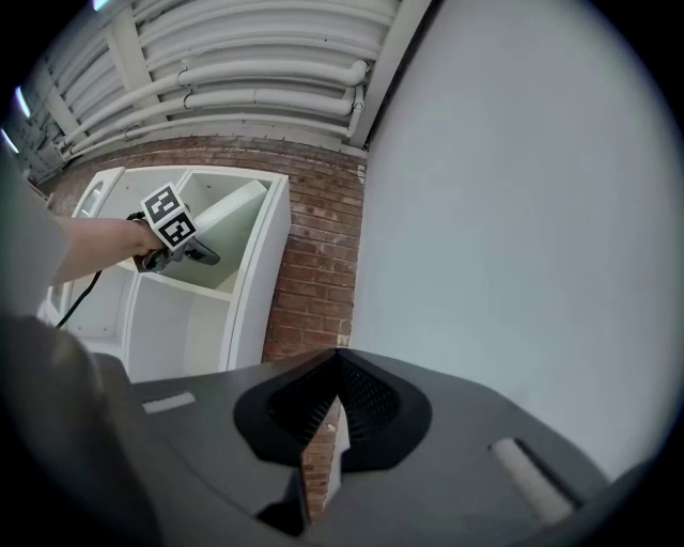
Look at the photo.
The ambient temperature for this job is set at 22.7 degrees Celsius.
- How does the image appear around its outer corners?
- Dark, with rounded vignetting
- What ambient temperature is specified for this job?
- The specified ambient temperature is 22.7 degrees Celsius.
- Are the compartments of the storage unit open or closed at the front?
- Open at the front
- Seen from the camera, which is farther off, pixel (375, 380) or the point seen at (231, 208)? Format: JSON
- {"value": "point seen at (231, 208)"}
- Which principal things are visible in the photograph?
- The photograph shows a white shelving unit, a brick wall, overhead pipes, a plain pale wall, a person's arm, and a hand-held device bearing black-and-white markers.
